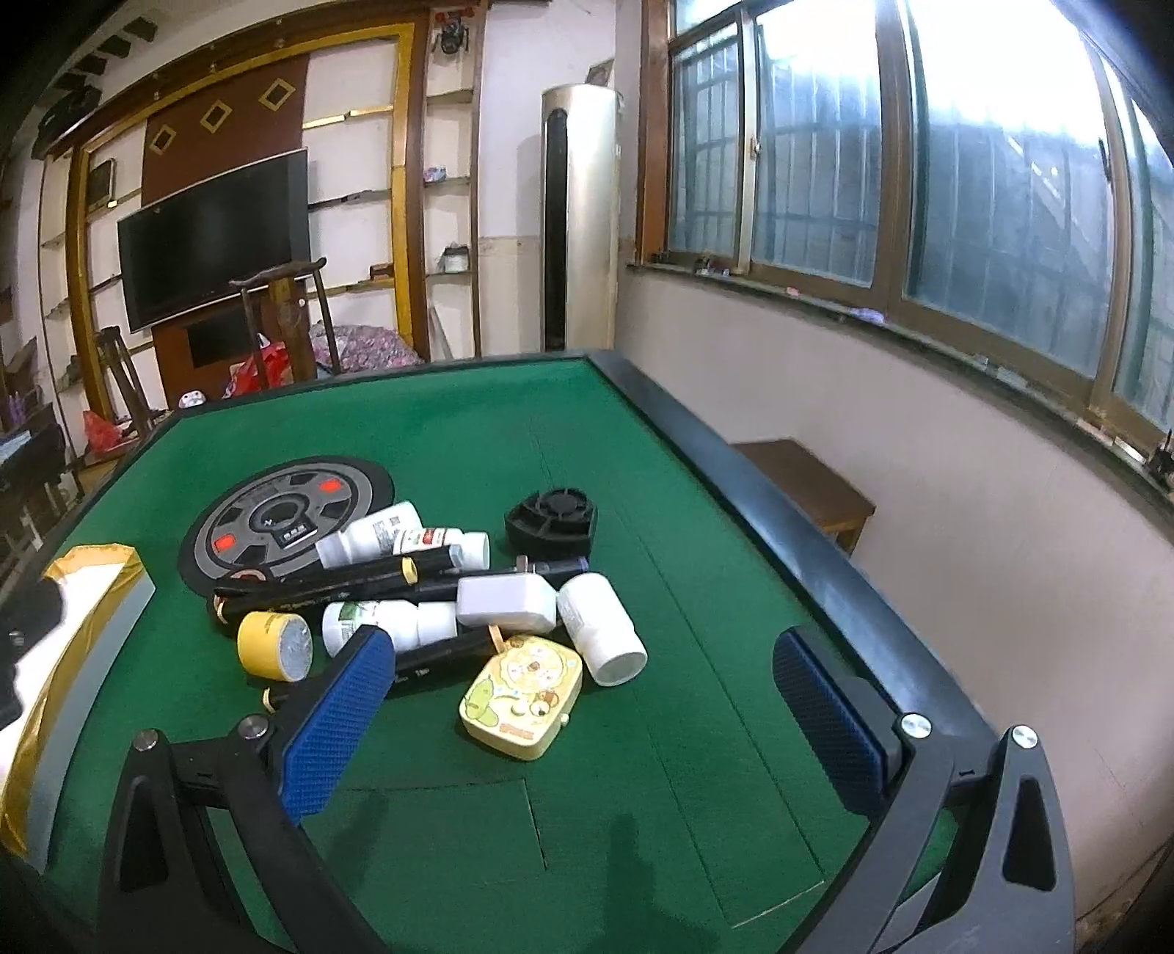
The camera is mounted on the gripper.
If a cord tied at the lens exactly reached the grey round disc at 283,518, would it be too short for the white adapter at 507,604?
no
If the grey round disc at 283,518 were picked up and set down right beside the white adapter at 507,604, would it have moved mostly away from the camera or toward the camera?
toward the camera
